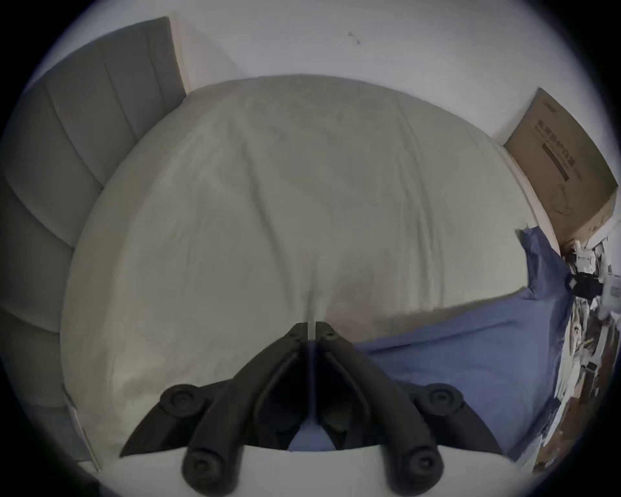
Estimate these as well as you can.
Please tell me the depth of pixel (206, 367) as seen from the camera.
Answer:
The camera is 11.9 centimetres from pixel (206, 367).
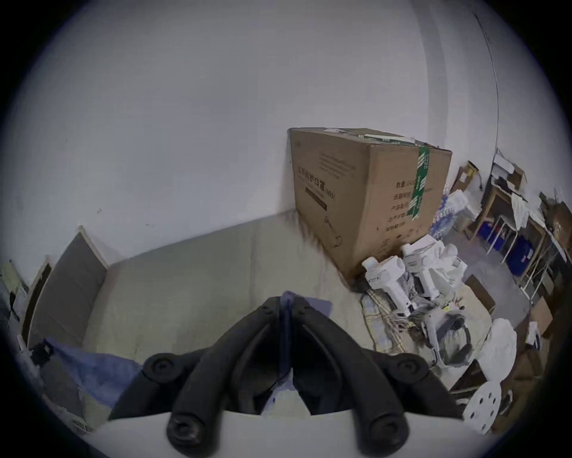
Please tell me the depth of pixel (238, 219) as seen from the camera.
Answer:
The camera is 100.3 centimetres from pixel (238, 219).
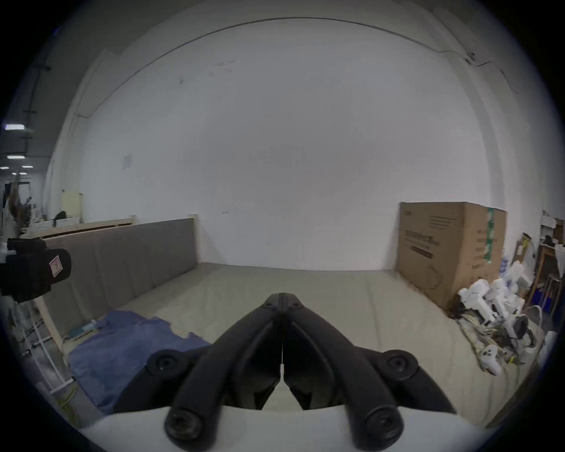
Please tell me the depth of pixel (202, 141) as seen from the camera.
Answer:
The camera is 114.5 centimetres from pixel (202, 141).
